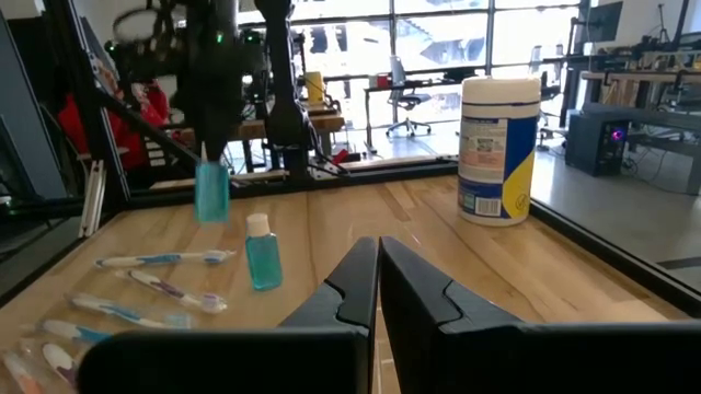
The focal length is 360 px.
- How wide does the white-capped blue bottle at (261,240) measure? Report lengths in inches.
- 1.4 inches
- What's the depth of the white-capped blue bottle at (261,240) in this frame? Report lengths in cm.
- 39.7 centimeters
